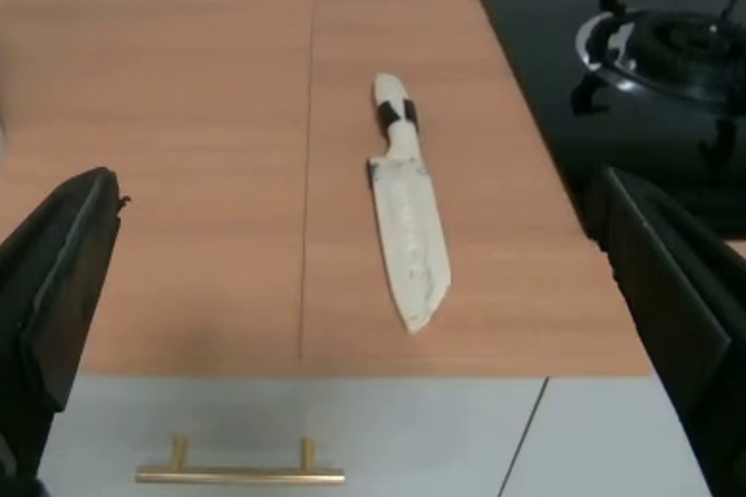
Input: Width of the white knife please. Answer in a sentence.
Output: The width of the white knife is 0.042 meters.
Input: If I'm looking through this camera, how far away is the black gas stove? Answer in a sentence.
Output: The depth of the black gas stove is 0.544 meters.
